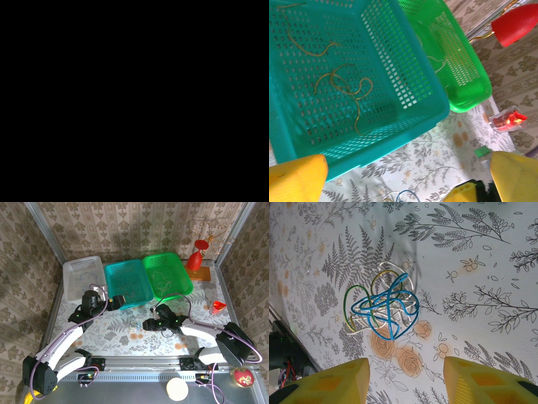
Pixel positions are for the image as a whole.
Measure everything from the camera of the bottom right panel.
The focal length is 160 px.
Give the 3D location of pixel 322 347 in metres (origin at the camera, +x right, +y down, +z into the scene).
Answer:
(-0.139, 0.076, 0.276)

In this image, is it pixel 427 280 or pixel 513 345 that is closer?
pixel 513 345

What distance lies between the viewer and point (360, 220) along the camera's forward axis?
0.210 m

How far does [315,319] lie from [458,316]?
0.834 feet

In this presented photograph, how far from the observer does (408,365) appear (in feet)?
0.551

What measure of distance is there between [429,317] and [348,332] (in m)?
0.130

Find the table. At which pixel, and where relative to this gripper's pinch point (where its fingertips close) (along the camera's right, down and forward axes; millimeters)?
(487, 265), offset (61, -64, 28)

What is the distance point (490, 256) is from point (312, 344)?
1.020ft

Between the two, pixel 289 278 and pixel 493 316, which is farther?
pixel 289 278

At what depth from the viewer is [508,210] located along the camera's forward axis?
113mm

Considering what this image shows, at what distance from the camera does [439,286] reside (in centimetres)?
14.6

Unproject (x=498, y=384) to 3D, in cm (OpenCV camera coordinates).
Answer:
(3.8, 3.3, 6.5)

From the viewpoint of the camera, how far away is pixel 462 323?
0.134 m

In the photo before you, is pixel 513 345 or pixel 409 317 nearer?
pixel 513 345

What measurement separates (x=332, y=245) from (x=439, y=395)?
0.246 m

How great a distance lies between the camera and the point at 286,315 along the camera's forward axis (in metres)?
0.379

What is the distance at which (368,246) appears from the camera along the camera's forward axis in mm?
201

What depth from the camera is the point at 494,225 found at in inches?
4.65
